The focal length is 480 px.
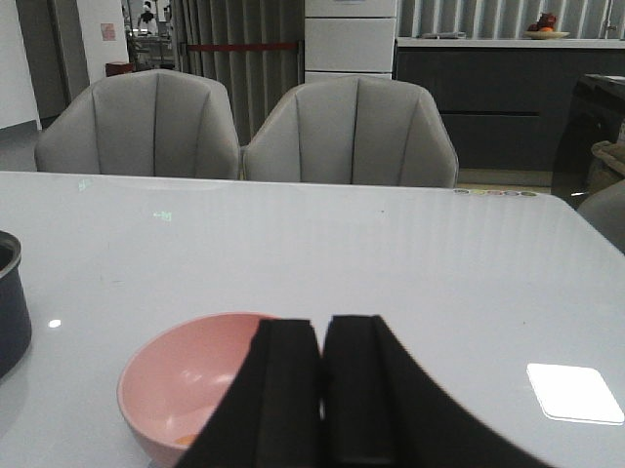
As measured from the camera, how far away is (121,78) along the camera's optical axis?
1.204 metres

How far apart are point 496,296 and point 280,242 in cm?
28.0

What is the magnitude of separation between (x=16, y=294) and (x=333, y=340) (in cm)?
37.1

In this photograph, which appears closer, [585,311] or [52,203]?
[585,311]

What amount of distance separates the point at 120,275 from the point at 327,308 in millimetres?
249

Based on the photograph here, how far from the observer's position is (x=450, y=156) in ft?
3.291

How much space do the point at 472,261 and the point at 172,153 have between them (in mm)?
839

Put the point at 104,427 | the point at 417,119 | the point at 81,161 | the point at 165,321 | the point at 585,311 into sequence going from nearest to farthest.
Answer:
the point at 104,427 < the point at 165,321 < the point at 585,311 < the point at 417,119 < the point at 81,161

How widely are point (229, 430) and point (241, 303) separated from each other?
0.442 meters

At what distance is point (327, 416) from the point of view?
84 mm

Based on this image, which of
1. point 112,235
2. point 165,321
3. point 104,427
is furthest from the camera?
point 112,235

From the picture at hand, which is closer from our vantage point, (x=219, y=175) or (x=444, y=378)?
(x=444, y=378)

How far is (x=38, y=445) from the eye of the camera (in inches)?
13.10

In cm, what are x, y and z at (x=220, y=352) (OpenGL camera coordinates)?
(-7.0, -10.2, -38.0)

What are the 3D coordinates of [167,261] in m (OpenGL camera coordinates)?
(-0.177, -0.049, -0.599)

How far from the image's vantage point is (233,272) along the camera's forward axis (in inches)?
22.56

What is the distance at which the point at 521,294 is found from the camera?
0.534 meters

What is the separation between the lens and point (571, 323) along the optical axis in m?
0.484

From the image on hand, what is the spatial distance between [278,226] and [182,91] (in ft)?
2.112

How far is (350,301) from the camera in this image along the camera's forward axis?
1.682 feet

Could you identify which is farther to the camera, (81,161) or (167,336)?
(81,161)

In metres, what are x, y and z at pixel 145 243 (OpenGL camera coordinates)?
(-0.220, -0.028, -0.649)

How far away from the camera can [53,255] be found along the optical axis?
2.009ft
